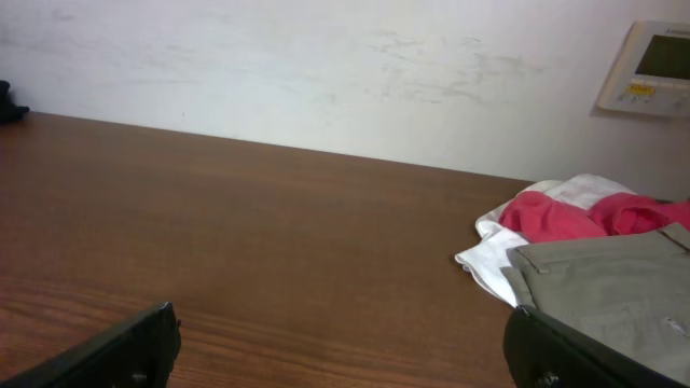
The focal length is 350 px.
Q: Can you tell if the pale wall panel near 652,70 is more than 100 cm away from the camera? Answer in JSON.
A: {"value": false}
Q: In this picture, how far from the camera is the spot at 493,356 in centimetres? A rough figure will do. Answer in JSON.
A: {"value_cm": 29}
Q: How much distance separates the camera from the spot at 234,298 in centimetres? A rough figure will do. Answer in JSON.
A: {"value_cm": 32}
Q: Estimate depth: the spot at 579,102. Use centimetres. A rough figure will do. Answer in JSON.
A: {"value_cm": 57}
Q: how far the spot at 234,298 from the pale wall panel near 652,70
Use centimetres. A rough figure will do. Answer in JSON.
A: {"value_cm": 68}
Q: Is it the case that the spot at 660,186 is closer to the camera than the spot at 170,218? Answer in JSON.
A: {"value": false}
